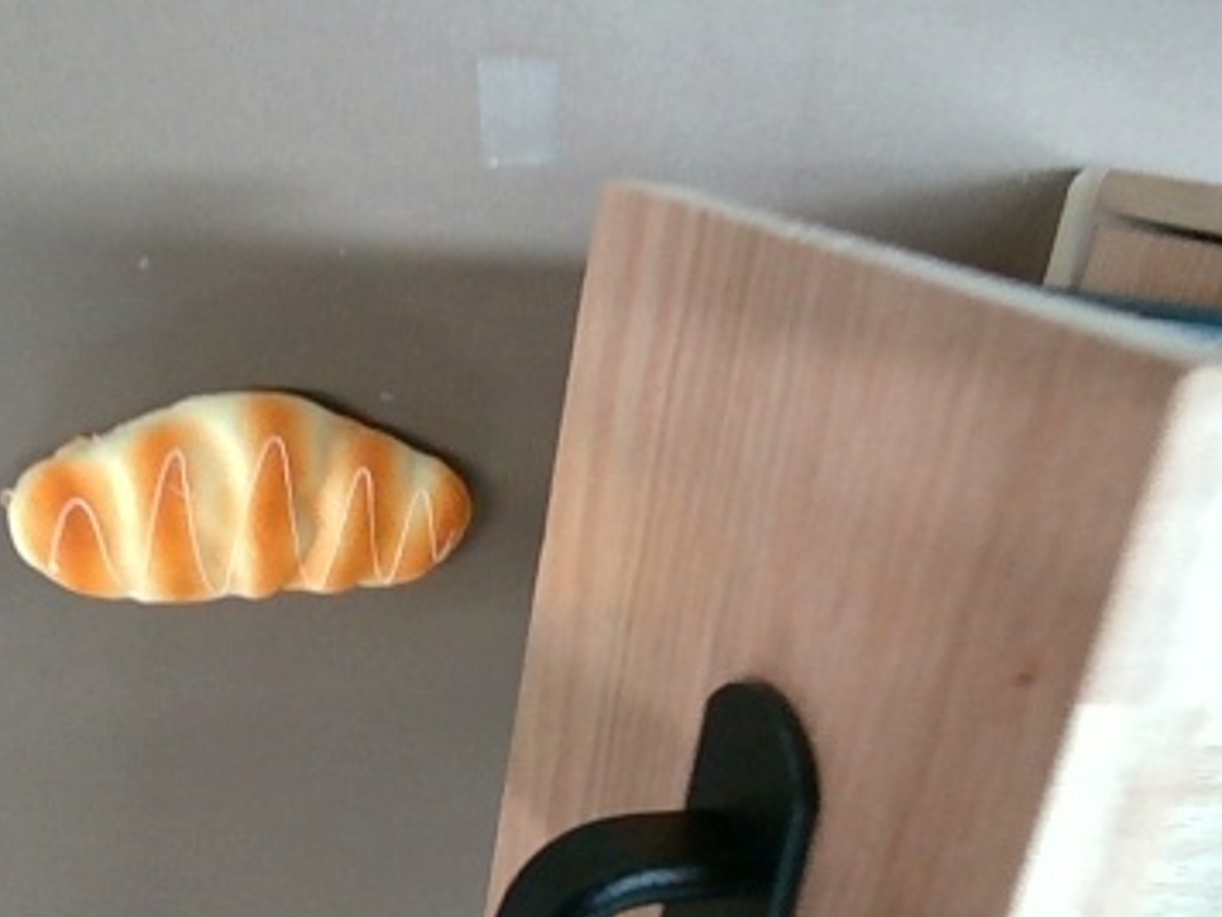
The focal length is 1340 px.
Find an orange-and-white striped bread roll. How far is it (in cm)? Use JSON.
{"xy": [235, 492], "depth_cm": 37.8}
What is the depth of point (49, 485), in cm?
37.5
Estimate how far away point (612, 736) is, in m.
0.234
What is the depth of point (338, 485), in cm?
39.1
